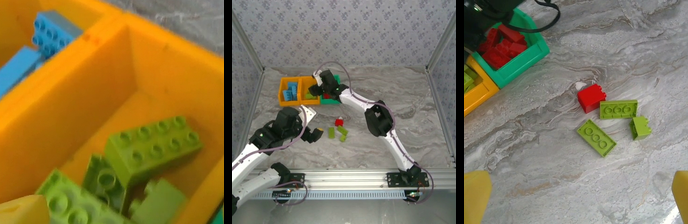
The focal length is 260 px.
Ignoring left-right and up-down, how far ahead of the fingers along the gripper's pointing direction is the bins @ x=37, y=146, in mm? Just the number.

78

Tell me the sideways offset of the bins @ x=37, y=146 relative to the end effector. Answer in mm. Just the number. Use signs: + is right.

-64

